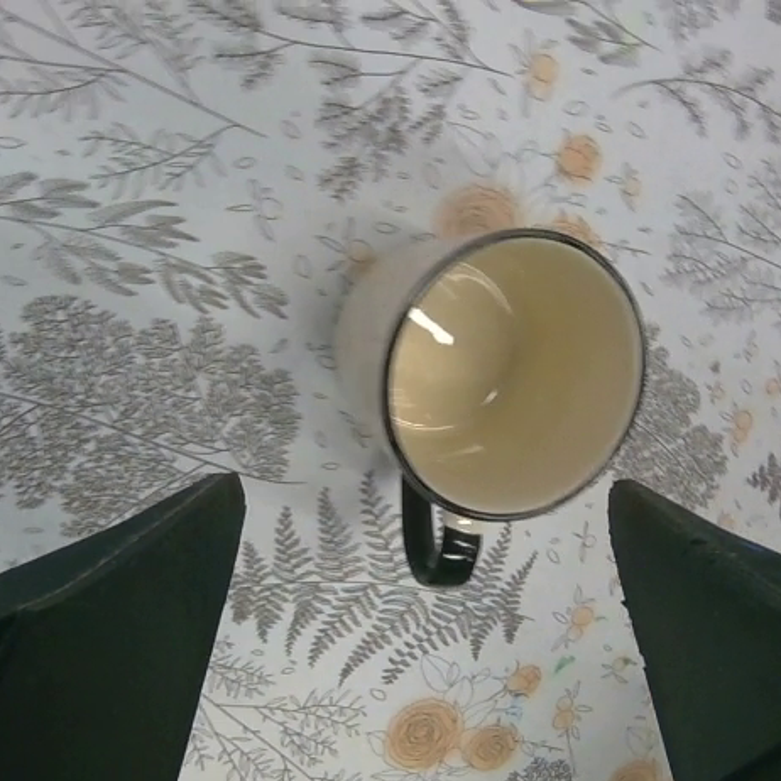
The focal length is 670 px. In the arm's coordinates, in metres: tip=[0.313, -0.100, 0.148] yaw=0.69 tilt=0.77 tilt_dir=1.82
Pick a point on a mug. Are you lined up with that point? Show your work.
Mug: at (502, 374)
Spot straight below the gripper: (305, 398)
Offset right in the image ≈ 0.082 m
Offset up in the image ≈ 0.008 m
Image right, in the arm's axes = (cos(yaw), sin(yaw)) = (cos(0.69), sin(0.69)) = (0.771, 0.637)
Image up, in the arm's axes = (-sin(yaw), cos(yaw)) = (-0.637, 0.771)
Move = offset right × image right + offset up × image up = 0.082 × (0.771, 0.637) + 0.008 × (-0.637, 0.771) = (0.058, 0.058) m
Goal = tip + move = (0.313, -0.100) + (0.058, 0.058) = (0.371, -0.042) m
Distance to move = √(0.058² + 0.058²) = 0.082 m
Lined up (within 0.02 m)? 0.082 ≥ 0.02, so no
